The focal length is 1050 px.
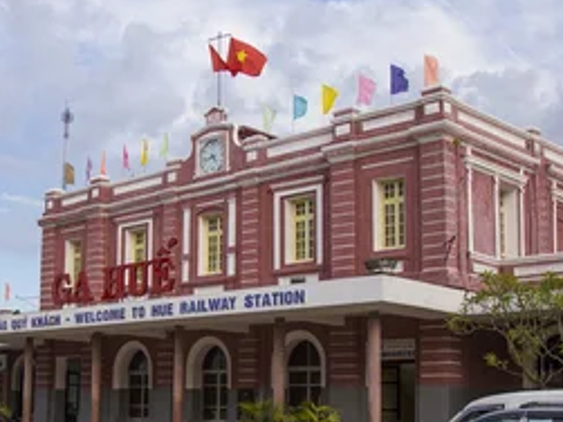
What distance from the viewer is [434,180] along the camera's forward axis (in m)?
25.7

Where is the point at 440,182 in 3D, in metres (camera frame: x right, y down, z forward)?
(3.72, -0.64, 25.56)

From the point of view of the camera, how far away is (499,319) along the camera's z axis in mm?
22517

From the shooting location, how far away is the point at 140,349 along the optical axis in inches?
1278

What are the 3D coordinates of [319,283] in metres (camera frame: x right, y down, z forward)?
(0.83, 1.63, 23.55)

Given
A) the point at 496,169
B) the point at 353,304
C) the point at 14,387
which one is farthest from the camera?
the point at 14,387

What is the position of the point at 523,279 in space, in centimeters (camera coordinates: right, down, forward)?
(565, 164, 2556)

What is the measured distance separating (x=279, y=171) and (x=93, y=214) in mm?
8392

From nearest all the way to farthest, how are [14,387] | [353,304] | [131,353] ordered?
1. [353,304]
2. [131,353]
3. [14,387]

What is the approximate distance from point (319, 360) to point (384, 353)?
227 cm

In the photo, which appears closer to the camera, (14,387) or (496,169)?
(496,169)

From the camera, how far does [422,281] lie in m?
24.7

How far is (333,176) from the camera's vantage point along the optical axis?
27.8 m

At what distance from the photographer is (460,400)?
24790mm

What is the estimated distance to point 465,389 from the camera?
25042 mm

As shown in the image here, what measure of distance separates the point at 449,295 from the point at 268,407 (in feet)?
15.8

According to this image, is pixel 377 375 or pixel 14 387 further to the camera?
pixel 14 387

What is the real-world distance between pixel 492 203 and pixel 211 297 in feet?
24.5

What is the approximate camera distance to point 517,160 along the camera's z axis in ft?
92.3

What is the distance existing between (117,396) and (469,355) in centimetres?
1222

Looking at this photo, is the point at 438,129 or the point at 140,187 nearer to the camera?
the point at 438,129

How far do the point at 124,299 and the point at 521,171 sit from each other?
1162 centimetres

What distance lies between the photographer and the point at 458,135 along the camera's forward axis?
1019 inches
